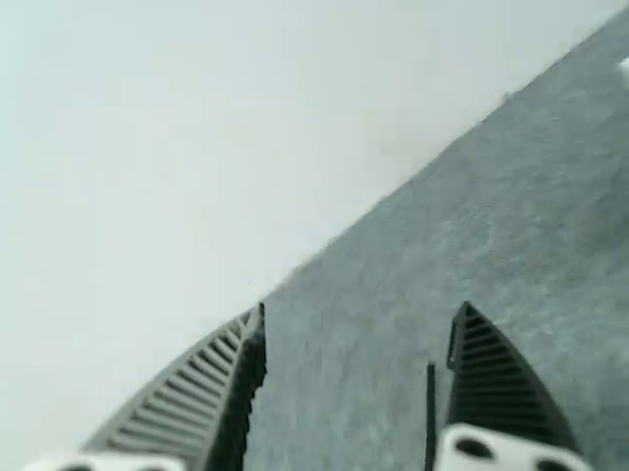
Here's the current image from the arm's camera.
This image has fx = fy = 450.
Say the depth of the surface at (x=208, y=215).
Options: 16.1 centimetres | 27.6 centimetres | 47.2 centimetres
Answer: 47.2 centimetres
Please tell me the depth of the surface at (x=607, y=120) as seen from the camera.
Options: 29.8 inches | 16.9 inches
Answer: 16.9 inches
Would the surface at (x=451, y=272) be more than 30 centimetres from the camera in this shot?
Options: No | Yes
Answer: Yes
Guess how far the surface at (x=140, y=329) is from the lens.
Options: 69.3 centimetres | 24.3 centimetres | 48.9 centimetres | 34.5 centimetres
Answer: 48.9 centimetres
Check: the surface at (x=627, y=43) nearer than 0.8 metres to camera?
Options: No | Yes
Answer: Yes
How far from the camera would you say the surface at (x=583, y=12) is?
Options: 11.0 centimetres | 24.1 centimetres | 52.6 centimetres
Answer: 52.6 centimetres
